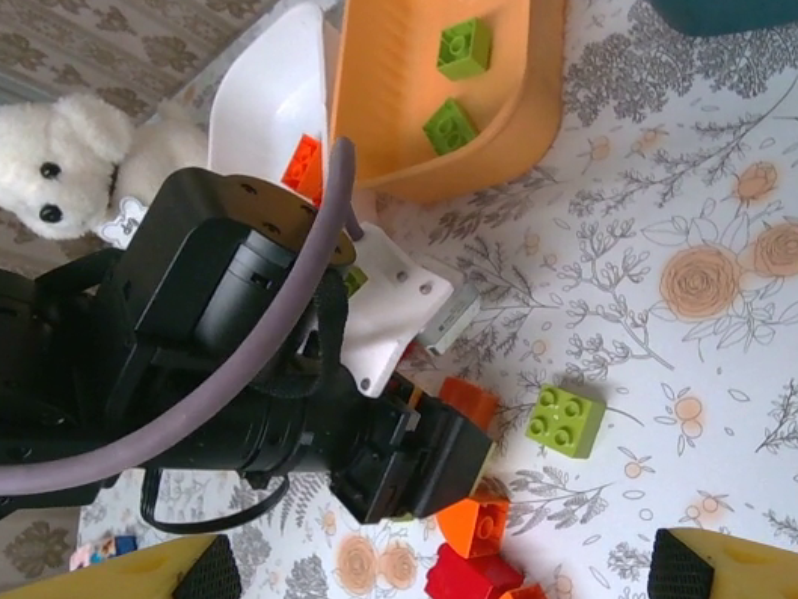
For someone facing the lens head-on, which arm, right or left, would have to reach across their body to touch the dark teal tub @ (x=706, y=2)?
Right.
Sharing only one half of the picture, left or right, which half would mostly leave out the dark teal tub @ (x=706, y=2)?
Left.
